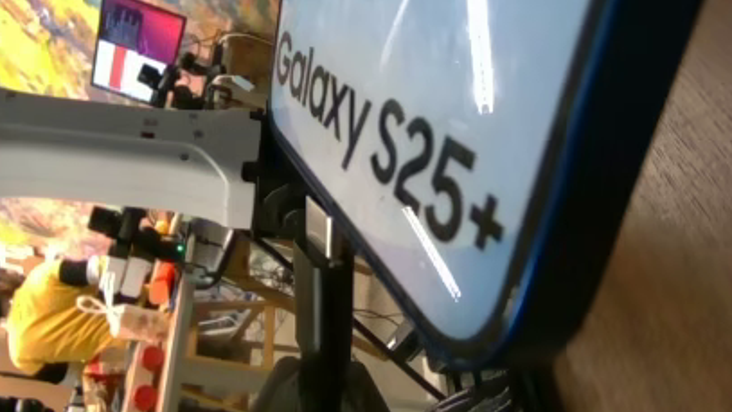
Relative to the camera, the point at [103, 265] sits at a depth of one hundred sixty-one centimetres.
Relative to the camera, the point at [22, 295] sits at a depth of two hundred thirteen centimetres.
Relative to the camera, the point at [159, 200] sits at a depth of thirty-six centimetres.
